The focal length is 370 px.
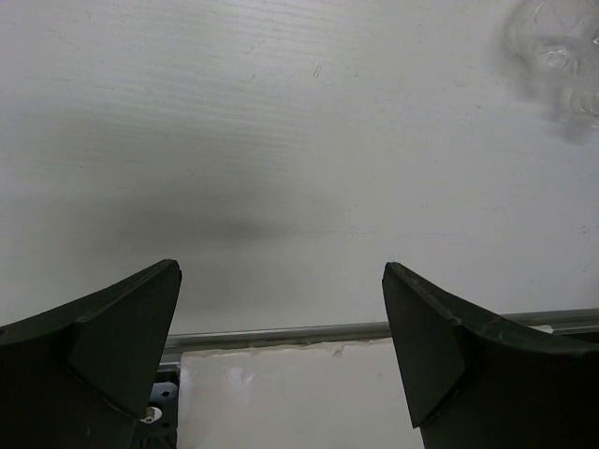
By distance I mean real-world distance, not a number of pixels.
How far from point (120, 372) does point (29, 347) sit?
0.129ft

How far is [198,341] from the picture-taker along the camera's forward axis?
0.972 ft

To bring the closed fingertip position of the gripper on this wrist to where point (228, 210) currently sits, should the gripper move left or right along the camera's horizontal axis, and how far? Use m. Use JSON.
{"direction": "left", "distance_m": 0.037}

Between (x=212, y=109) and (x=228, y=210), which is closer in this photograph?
(x=212, y=109)

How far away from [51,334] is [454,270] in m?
0.33

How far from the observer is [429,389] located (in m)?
0.10

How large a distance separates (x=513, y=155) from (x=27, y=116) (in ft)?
1.08

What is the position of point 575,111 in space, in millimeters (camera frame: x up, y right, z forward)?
(87, 210, 270)

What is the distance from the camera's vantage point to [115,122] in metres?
0.20

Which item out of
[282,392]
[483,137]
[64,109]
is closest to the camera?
[64,109]

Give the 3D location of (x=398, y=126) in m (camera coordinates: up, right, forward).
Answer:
(0.069, 0.072, 0.250)

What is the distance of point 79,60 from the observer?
0.19 m

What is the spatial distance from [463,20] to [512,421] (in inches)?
9.49

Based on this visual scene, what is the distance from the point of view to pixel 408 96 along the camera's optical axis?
242 millimetres

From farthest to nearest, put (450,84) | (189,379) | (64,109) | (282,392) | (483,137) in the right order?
(282,392) > (189,379) > (483,137) > (450,84) > (64,109)

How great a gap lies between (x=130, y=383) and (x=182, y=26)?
0.17m

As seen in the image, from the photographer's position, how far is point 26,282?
9.27 inches

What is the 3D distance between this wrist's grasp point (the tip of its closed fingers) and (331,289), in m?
0.16

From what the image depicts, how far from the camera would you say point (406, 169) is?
0.27m

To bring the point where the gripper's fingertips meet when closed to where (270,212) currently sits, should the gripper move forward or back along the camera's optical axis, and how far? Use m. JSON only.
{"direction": "forward", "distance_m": 0.107}

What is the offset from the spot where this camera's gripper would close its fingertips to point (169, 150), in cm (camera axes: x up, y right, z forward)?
(6.3, -6.8, 7.0)

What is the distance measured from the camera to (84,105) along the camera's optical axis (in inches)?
7.74

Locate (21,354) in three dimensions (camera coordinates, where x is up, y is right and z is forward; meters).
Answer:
(-0.022, -0.048, 0.064)

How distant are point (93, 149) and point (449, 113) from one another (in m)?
0.23

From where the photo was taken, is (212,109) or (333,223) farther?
(333,223)

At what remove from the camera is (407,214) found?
0.29 m

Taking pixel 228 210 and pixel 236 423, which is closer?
pixel 228 210
